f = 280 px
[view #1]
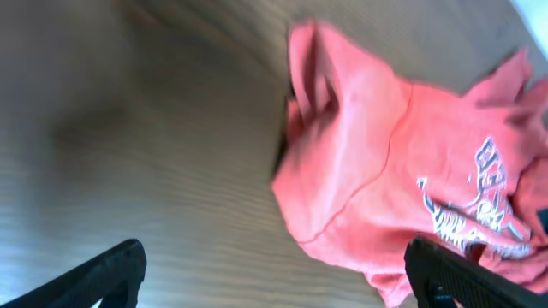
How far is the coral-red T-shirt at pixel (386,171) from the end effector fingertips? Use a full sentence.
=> Measured from the fingertips, the coral-red T-shirt at pixel (386,171) is 20.6 cm away.
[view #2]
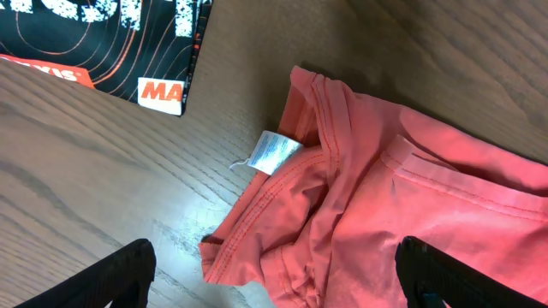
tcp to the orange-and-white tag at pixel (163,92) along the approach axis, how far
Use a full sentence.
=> In the gripper's forward direction, the gap from the tips to the orange-and-white tag at pixel (163,92) measures 13.1 cm.
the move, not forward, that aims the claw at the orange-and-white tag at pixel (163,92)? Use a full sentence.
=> Relative to where the gripper currently aims, the orange-and-white tag at pixel (163,92) lies 8.2 cm left and 2.4 cm up.
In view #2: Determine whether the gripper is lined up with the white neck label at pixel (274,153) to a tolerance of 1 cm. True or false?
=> False.
